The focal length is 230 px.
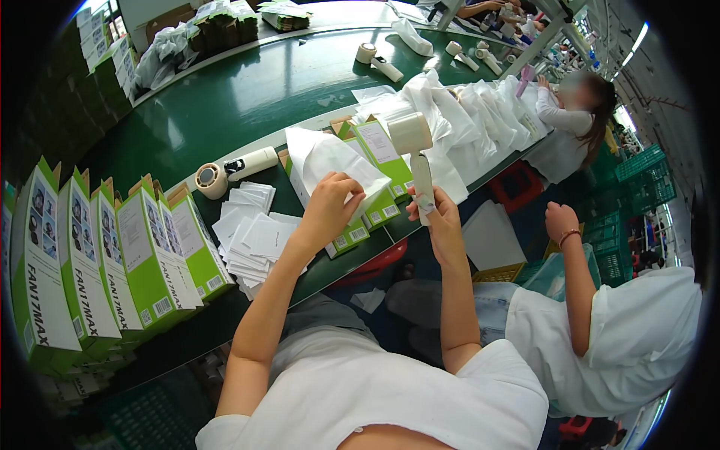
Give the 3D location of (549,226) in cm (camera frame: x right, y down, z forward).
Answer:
(44.2, -1.1, 39.6)

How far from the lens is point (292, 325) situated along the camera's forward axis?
1.579 feet

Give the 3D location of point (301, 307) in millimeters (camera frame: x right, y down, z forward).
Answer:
(-136, 184, 529)

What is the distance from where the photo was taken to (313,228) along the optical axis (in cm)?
29.8

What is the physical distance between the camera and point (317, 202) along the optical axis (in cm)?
30.7

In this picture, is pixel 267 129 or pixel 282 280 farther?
pixel 267 129

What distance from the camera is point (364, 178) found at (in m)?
0.405

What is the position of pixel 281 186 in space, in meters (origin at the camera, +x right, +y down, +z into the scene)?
(-0.149, -0.086, 0.426)

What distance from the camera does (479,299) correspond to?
544 mm

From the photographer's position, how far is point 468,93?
0.511 meters

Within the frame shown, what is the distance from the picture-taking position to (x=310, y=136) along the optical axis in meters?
0.420

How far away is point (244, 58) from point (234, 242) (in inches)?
26.39

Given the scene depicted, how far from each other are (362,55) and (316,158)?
435 millimetres

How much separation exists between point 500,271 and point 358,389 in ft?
3.932

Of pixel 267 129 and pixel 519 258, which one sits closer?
pixel 267 129

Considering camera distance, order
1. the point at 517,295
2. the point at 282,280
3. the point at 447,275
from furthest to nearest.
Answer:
the point at 517,295 > the point at 447,275 > the point at 282,280

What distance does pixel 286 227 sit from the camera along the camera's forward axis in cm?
38.8

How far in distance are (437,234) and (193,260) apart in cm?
38.1

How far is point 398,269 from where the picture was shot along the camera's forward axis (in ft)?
3.802

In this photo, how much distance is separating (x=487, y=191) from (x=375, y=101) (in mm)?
1174

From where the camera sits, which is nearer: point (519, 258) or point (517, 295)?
point (517, 295)

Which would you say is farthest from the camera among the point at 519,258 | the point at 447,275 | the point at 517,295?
the point at 519,258

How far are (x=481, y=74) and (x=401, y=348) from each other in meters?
1.430
